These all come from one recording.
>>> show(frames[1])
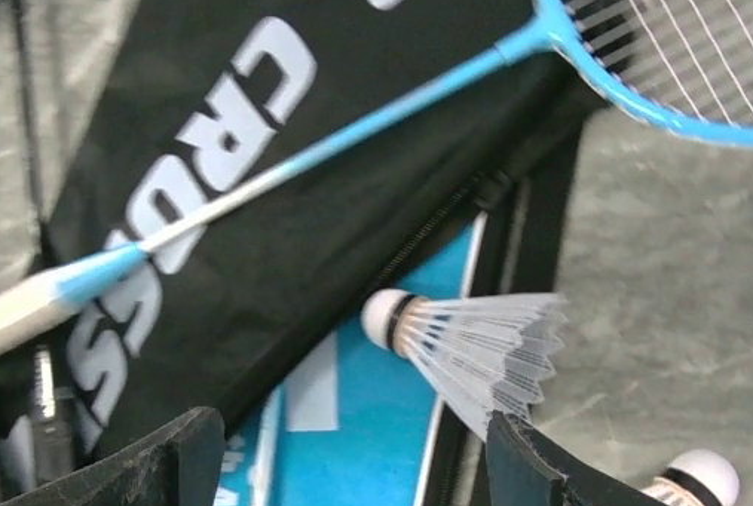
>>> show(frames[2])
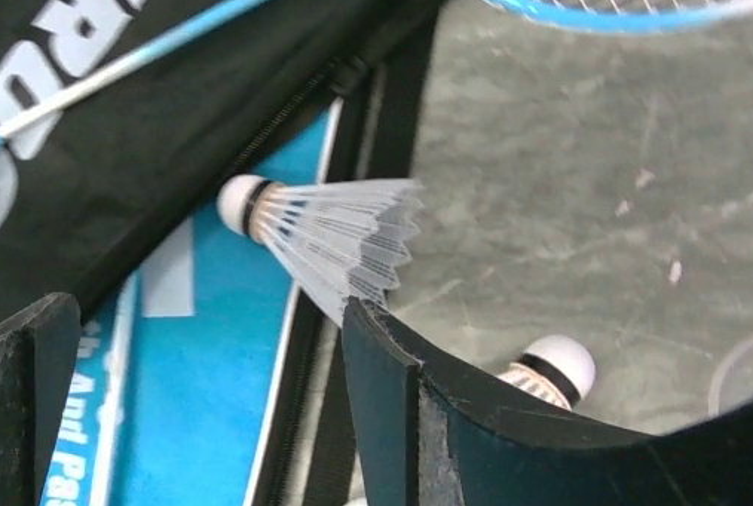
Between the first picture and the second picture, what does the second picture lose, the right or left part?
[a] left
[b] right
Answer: a
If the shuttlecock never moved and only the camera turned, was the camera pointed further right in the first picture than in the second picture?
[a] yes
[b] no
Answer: b
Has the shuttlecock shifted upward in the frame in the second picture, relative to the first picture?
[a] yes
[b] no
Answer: a
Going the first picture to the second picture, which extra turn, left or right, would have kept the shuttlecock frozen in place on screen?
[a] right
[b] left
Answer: b
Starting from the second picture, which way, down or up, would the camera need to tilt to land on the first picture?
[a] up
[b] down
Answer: a
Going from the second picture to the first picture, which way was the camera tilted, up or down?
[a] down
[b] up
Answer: b
